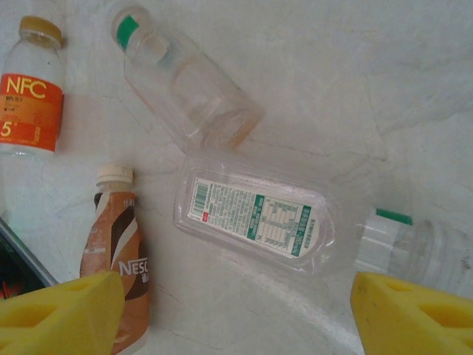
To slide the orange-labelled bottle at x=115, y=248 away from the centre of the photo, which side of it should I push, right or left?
right
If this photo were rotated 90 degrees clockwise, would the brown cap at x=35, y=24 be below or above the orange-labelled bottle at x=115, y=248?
above
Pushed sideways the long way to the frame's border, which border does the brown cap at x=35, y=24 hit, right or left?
right
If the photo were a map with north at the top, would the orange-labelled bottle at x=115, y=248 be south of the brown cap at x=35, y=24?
yes
